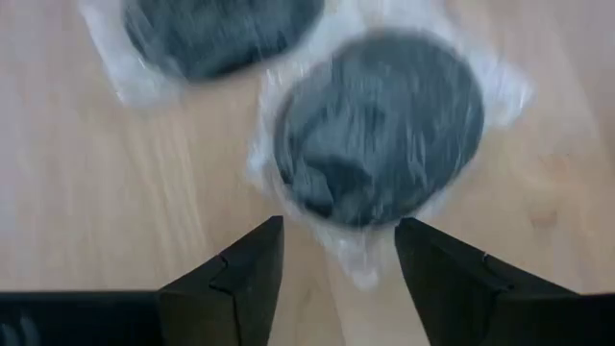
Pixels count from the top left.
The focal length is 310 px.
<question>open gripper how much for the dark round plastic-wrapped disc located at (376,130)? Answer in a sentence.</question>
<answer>I'd put it at 10.4cm.</answer>
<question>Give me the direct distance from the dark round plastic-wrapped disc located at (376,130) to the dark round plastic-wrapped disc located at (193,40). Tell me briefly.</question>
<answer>roughly 9.7cm</answer>
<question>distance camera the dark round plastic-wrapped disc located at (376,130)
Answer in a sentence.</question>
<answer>I'd estimate 13.7cm.</answer>
